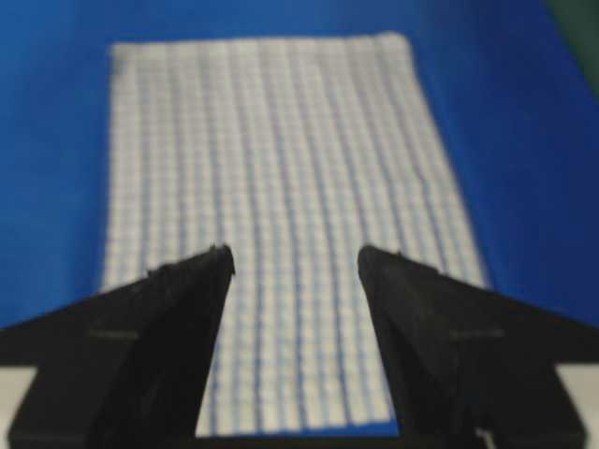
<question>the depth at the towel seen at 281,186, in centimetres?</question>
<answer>Estimated at 47.2 cm.</answer>
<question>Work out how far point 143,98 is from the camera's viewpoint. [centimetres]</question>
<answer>It's 51.6 cm away.</answer>
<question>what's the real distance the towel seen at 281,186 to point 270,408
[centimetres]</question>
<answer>Roughly 17.5 cm.</answer>
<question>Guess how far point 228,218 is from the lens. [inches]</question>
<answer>Point 228,218 sits about 17.8 in away.</answer>
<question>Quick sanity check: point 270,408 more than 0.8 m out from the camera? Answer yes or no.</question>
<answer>no</answer>
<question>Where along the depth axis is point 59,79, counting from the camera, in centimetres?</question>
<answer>52.3 cm from the camera.</answer>
